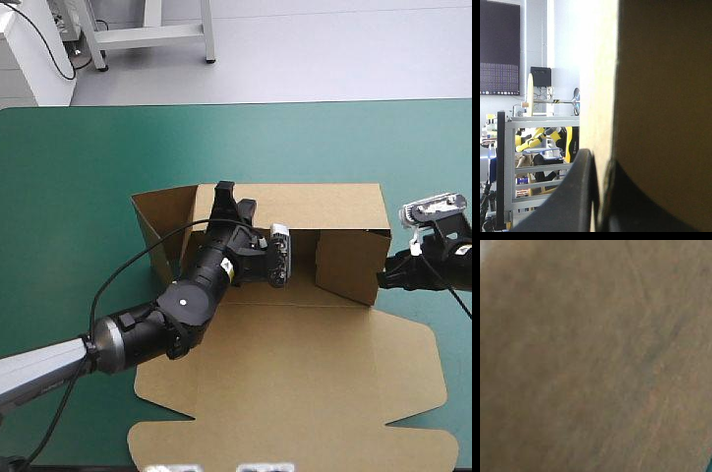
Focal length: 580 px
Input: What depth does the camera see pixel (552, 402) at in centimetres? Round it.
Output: 9
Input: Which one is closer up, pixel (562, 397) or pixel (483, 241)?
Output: pixel (483, 241)
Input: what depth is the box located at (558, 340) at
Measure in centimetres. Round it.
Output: 8
